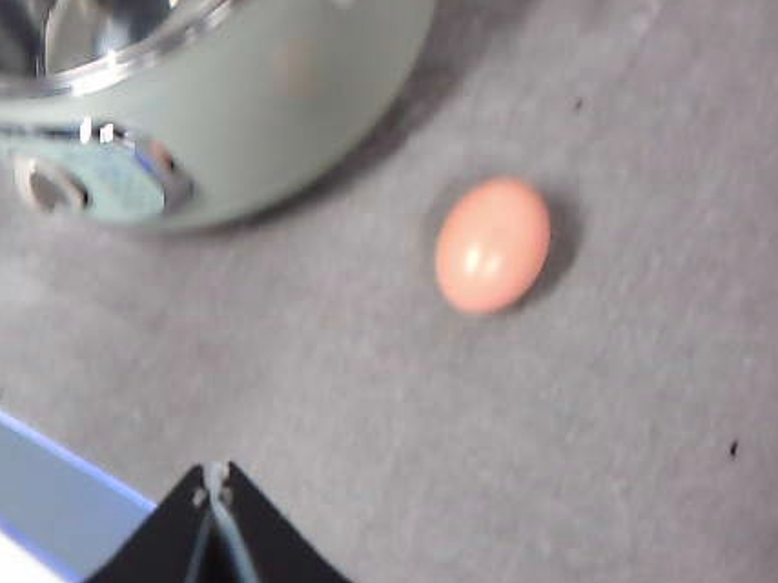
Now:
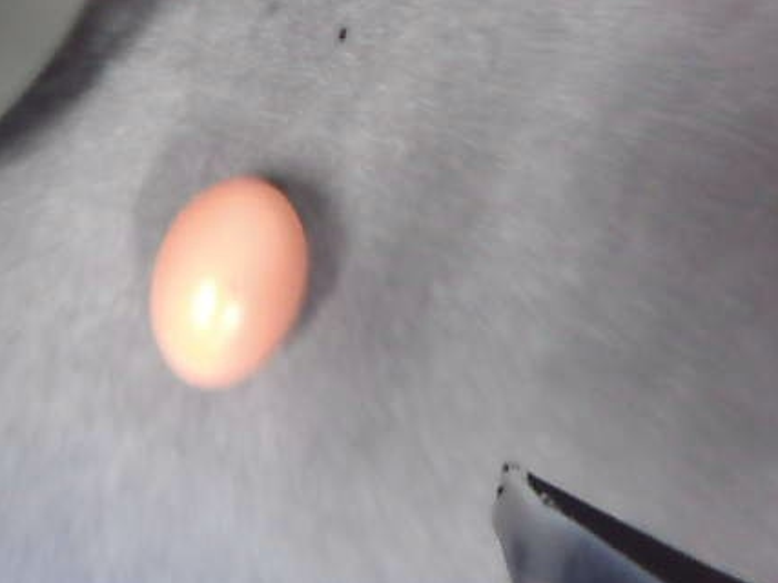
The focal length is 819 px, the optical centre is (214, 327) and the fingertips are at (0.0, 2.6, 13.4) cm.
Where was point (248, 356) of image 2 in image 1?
[504, 296]
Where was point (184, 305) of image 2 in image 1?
[457, 259]
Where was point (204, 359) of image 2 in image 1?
[471, 295]
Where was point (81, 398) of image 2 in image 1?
[379, 339]
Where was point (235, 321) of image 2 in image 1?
[494, 268]
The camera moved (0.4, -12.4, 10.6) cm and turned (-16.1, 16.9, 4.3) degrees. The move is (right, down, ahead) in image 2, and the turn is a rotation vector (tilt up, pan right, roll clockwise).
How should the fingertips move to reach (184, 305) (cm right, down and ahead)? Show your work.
Same point in image 1: (457, 259)
Lens distortion: small
Without the rotation = (457, 259) rotated by (16.1, -16.9, -4.3) degrees = (200, 12)
Disparity in y = 12 − 305 = -293 px
Pixels from centre = 12 − 327 = -315 px
Depth = (focal length × move down − pixels from centre × move ahead) / disparity = (819 × (-12.4) − (-315) × 10.6) / (-293) = (-10155.6 − (-3339)) / (-293) = -6816.6 / (-293) = 23.3 cm
Right of the camera = (x − centre x) × depth / focal length = (184 − 214) × 23.3 / 819 = -0.9 cm
Down from the camera = (y − centre y) × depth / focal length = (305 − 327) × 23.3 / 819 = -0.6 cm
Offset = (right, down, depth) − fingertips = (-0.9, -0.6, 23.3) − (0.0, 2.6, 13.4) = (-0.9, -3.2, 9.9) cm
Is that point where the fingertips would close? no
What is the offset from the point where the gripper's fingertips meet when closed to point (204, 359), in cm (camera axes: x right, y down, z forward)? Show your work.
Same point in image 1: (471, 295)
Lens distortion: small
Without the rotation = (471, 295) rotated by (16.1, -16.9, -4.3) degrees = (215, 51)
Disparity in y = 51 − 359 = -308 px
Pixels from centre = 51 − 327 = -276 px
Depth = (focal length × move down − pixels from centre × move ahead) / disparity = (819 × (-12.4) − (-276) × 10.6) / (-308) = (-10155.6 − (-2925.6)) / (-308) = -7230 / (-308) = 23.5 cm
Right of the camera = (x − centre x) × depth / focal length = (204 − 214) × 23.5 / 819 = -0.3 cm
Down from the camera = (y − centre y) × depth / focal length = (359 − 327) × 23.5 / 819 = 0.9 cm
Offset = (right, down, depth) − fingertips = (-0.3, 0.9, 23.5) − (0.0, 2.6, 13.4) = (-0.3, -1.7, 10.1) cm
Is that point where the fingertips would close? no
